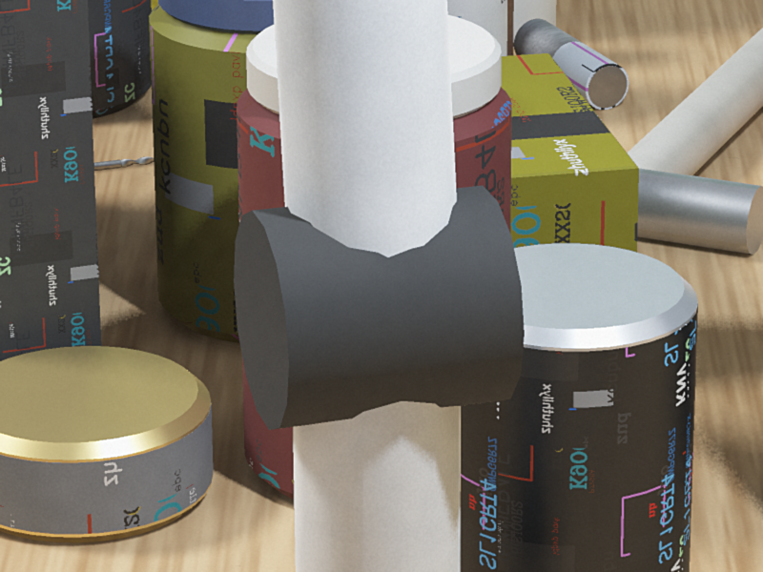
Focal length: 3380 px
[request] How far is pixel [324, 555] from me, looking through this camera?
Options: 88.9 centimeters | 54.8 centimeters | 33.8 centimeters | 20.8 centimeters
[reply] 88.9 centimeters
[request] Measured from the camera, is the can seen at [100, 443] farther than the battery seen at [576, 63]?
Options: No | Yes
[reply] No
[request] Estimate how far from the lens pixel [441, 443] is.
Options: 13.4 centimeters | 47.0 centimeters | 25.1 centimeters | 88.0 centimeters
[reply] 88.0 centimeters
[request] Work out whether pixel [51, 478] or pixel [570, 73] is the more distant one.
Options: pixel [51, 478] | pixel [570, 73]
[reply] pixel [570, 73]
[request] I'm trying to tell which is farther from the camera, pixel [349, 239] or pixel [711, 98].
Options: pixel [349, 239] | pixel [711, 98]
[reply] pixel [711, 98]
[request] Find the distance between pixel [401, 398] and the camera.
Options: 50.9 centimeters | 86.6 centimeters
[reply] 86.6 centimeters
[request] Please determine how far apart pixel [441, 443] and the can seen at [100, 443] are.
Options: 207.3 centimeters | 21.1 centimeters | 96.8 centimeters | 45.2 centimeters
[reply] 21.1 centimeters
